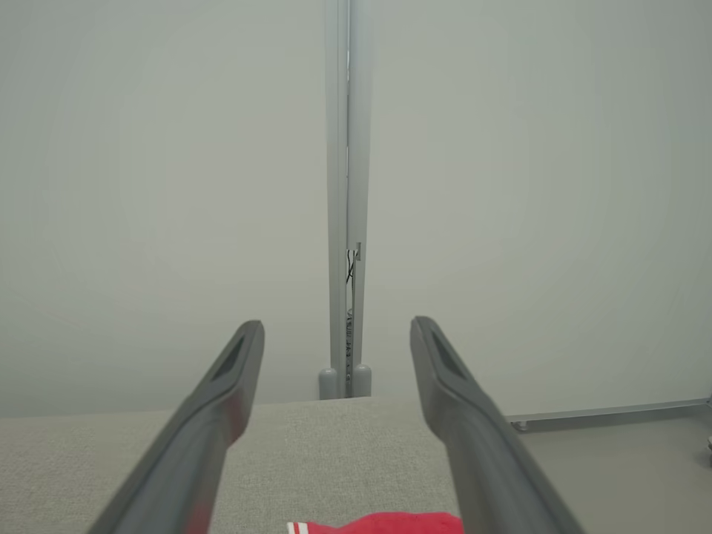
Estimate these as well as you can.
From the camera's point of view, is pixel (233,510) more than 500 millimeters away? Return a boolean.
false
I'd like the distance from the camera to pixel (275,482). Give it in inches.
roughly 12.7 inches
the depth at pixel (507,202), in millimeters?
roughly 648 millimeters
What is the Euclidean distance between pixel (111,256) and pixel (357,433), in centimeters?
roughly 47.9 centimeters
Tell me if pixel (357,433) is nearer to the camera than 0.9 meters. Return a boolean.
true
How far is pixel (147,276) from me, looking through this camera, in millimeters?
roughly 590 millimeters
